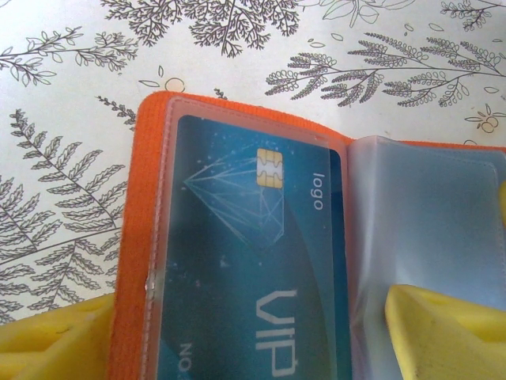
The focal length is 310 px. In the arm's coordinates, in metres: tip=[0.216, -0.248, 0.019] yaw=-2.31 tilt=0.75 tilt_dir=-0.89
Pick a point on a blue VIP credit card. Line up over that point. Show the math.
Blue VIP credit card: pixel (238, 262)
Where the gripper would land: (261, 303)
Offset right in the image ≈ -0.009 m
Offset up in the image ≈ 0.011 m
Image right, in the arm's axes = (cos(yaw), sin(yaw)) = (cos(-2.31), sin(-2.31)) = (-0.674, -0.739)
Image up, in the arm's axes = (-sin(yaw), cos(yaw)) = (0.739, -0.674)
Move = offset right * image right + offset up * image up = -0.009 * (-0.674, -0.739) + 0.011 * (0.739, -0.674) = (0.014, -0.001) m
New position = tip + move = (0.216, -0.248) + (0.014, -0.001) = (0.230, -0.249) m
Distance to move = sqrt(0.014^2 + (-0.001)^2) = 0.014 m
Already lined up (within 0.02 m)? 0.014 < 0.02, so yes
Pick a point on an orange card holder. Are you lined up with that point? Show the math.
Orange card holder: pixel (135, 206)
Where the gripper would land: (261, 303)
Offset right in the image ≈ -0.033 m
Offset up in the image ≈ 0.024 m
Image right, in the arm's axes = (cos(yaw), sin(yaw)) = (cos(-2.31), sin(-2.31)) = (-0.674, -0.739)
Image up, in the arm's axes = (-sin(yaw), cos(yaw)) = (0.739, -0.674)
Move = offset right * image right + offset up * image up = -0.033 * (-0.674, -0.739) + 0.024 * (0.739, -0.674) = (0.040, 0.008) m
New position = tip + move = (0.216, -0.248) + (0.040, 0.008) = (0.256, -0.240) m
Distance to move = sqrt(0.040^2 + 0.008^2) = 0.041 m
Lined up (within 0.02 m)? 0.041 >= 0.02, so no
